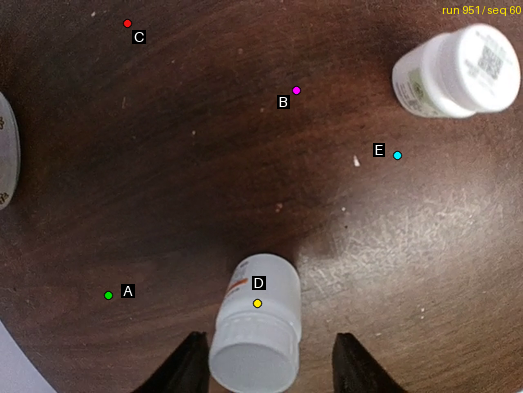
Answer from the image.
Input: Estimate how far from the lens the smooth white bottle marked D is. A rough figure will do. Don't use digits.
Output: Nine centimetres.
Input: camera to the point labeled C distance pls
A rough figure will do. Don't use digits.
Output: Ten centimetres.
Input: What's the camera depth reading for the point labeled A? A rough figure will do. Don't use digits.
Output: Fifteen centimetres.
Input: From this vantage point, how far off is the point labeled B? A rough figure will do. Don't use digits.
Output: Eleven centimetres.
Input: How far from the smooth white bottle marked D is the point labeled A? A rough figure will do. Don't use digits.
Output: Eleven centimetres.
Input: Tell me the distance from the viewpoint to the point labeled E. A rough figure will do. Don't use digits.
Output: Eleven centimetres.
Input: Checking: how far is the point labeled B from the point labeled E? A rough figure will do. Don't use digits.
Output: Five centimetres.
